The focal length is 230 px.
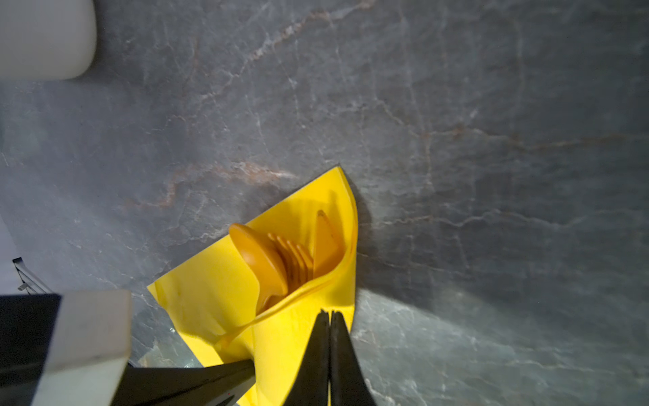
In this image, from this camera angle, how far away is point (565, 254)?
0.07 metres

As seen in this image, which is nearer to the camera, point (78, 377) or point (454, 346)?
point (78, 377)

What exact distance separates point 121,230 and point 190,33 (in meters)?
0.18

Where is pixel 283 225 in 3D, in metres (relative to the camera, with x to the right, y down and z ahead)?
(-0.023, 0.014, 0.114)

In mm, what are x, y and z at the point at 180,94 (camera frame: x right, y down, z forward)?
(-79, -50, 122)

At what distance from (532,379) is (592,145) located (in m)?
0.08

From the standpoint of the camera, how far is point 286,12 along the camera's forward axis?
0.09 meters

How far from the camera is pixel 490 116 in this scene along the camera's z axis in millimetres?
69

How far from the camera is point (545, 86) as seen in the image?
0.204 ft

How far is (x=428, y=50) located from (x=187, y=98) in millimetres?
117

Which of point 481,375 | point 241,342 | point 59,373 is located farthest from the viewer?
point 241,342

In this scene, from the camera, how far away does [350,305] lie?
11.1 centimetres

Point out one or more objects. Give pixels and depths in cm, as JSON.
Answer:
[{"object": "fork", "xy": [295, 261], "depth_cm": 11.3}, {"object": "spoon", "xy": [259, 260], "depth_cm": 11.8}]

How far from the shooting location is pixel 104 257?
0.24m

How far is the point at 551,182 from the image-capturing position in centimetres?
6.7

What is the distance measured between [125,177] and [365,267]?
0.19 m

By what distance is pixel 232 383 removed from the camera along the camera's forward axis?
149 millimetres
